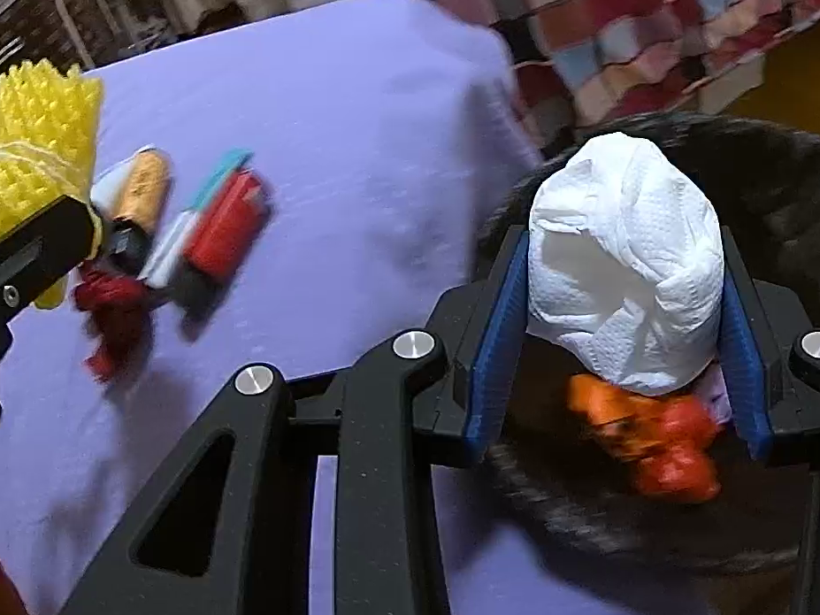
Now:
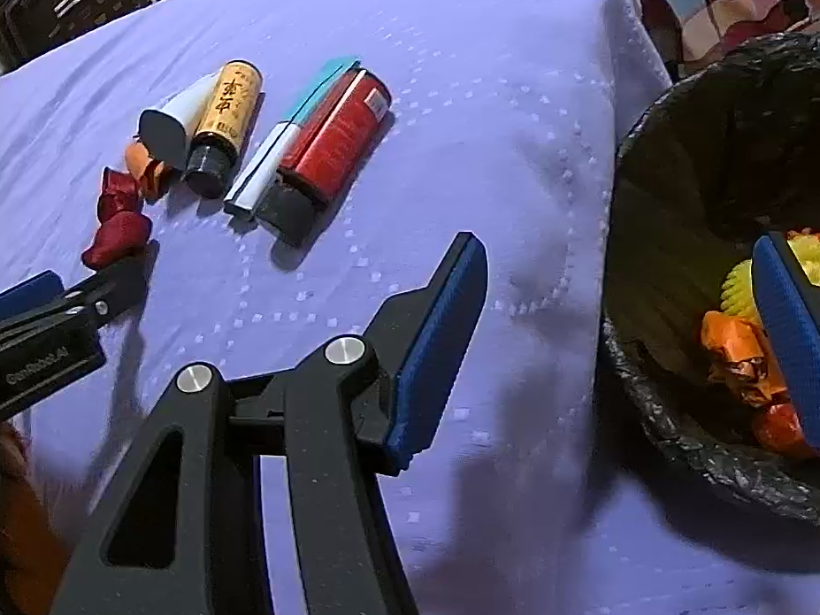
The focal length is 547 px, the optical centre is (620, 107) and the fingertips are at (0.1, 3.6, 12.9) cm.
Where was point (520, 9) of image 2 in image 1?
[387, 106]
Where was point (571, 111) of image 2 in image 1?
[425, 203]
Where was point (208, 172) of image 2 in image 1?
[127, 252]
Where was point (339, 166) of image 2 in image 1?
[229, 254]
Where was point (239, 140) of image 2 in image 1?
[151, 224]
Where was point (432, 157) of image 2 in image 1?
[305, 247]
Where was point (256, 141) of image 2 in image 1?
[166, 225]
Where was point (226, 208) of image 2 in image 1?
[141, 286]
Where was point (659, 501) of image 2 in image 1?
[536, 545]
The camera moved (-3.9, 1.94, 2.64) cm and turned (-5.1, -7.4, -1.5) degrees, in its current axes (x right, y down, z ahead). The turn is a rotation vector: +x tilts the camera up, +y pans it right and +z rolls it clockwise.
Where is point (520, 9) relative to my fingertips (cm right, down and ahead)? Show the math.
Match in image 1: (387, 106)
Lens distortion: too large to triangulate
Depth ≈ 25.5 cm
Right of the camera ≈ -4.8 cm
Down from the camera ≈ -4.7 cm
From the fingertips = (right, down, depth) - fingertips = (-4.8, -4.7, 25.5) - (0.1, 3.6, 12.9) = (-4.9, -8.3, 12.6) cm
Would closing now pinch that exact spot? no
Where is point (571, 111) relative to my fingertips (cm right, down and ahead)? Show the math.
Match in image 1: (425, 203)
Lens distortion: too large to triangulate
Depth ≈ 22.4 cm
Right of the camera = (x - centre x) × depth / focal length = (571 - 620) × 22.4 / 547 = -2.0 cm
Down from the camera = (y - centre y) × depth / focal length = (111 - 107) × 22.4 / 547 = 0.2 cm
From the fingertips = (right, down, depth) - fingertips = (-2.0, 0.2, 22.4) - (0.1, 3.6, 12.9) = (-2.1, -3.4, 9.5) cm
Would closing now pinch that exact spot? no
